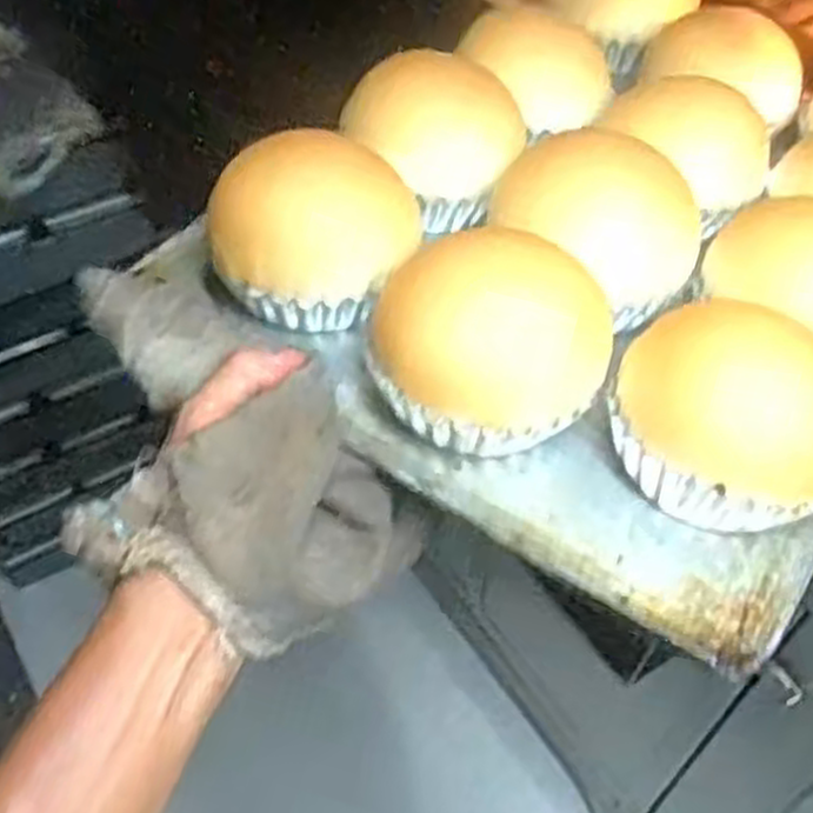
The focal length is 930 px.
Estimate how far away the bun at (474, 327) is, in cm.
38.0
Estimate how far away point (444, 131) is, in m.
0.454
